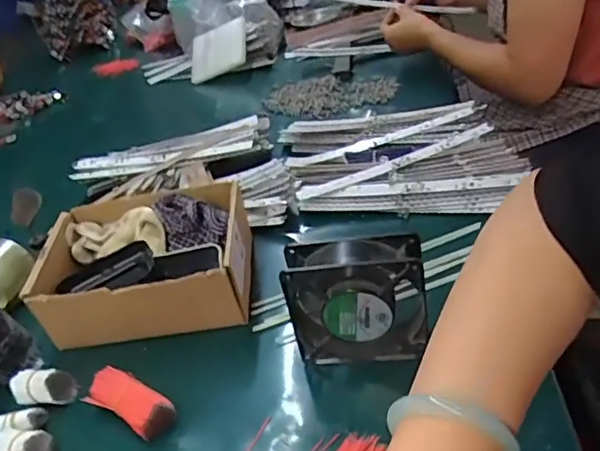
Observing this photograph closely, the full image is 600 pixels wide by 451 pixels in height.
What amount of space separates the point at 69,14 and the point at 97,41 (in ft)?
0.331

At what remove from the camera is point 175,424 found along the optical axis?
50.5 cm

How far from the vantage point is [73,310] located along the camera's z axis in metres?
0.566

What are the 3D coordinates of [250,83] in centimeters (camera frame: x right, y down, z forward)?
(-10.8, -30.5, 124.3)

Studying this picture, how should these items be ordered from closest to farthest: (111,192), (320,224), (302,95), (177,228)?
(177,228)
(320,224)
(111,192)
(302,95)

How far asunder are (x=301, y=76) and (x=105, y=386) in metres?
0.867

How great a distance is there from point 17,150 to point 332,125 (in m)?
0.657

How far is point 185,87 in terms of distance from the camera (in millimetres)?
1277

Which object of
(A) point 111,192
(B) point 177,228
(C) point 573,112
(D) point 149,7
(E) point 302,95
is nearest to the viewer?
(B) point 177,228

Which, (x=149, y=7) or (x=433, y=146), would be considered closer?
(x=433, y=146)

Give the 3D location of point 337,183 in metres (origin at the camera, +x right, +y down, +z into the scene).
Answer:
(0.049, -0.055, 0.755)

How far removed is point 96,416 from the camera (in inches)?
20.85

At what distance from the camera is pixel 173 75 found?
1.291 meters

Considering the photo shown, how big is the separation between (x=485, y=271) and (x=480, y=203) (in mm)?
356

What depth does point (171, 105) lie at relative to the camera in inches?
52.20

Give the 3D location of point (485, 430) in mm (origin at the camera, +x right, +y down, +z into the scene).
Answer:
(92, 102, 284)

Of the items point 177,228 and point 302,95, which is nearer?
point 177,228

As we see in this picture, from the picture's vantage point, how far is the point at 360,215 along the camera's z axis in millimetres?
726

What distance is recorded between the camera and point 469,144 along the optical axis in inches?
30.08

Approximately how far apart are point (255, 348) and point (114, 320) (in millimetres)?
149

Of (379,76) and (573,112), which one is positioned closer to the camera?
(573,112)

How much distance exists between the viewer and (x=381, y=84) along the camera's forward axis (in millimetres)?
1074

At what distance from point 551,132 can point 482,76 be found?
18.7 centimetres
